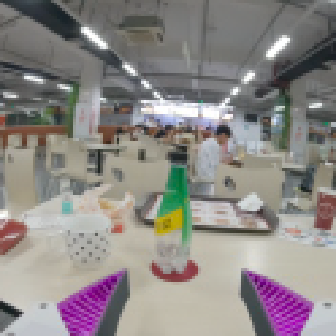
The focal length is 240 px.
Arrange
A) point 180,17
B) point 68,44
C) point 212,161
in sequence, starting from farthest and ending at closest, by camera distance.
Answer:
point 68,44, point 180,17, point 212,161

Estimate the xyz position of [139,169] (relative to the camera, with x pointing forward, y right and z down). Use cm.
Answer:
(104.0, -12.6, 0.5)

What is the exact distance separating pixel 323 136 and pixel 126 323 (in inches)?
319.40

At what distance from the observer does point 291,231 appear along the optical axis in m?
0.603

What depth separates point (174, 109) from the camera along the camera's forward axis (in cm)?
757.1

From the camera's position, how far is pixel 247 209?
0.748 metres

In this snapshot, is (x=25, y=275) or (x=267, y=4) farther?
(x=267, y=4)

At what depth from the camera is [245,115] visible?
7.438 meters

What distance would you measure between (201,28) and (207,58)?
1.710 metres

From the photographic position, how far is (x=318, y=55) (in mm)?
3644

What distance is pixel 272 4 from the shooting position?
2.897 m

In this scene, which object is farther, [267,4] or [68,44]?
[68,44]

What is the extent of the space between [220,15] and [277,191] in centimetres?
406.5

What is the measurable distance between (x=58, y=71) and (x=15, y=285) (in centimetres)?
791.2

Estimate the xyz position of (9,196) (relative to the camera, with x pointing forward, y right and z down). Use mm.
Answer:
(1395, -1138, 175)

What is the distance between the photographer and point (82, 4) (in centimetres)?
330.7

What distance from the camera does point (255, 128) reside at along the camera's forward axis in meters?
7.261
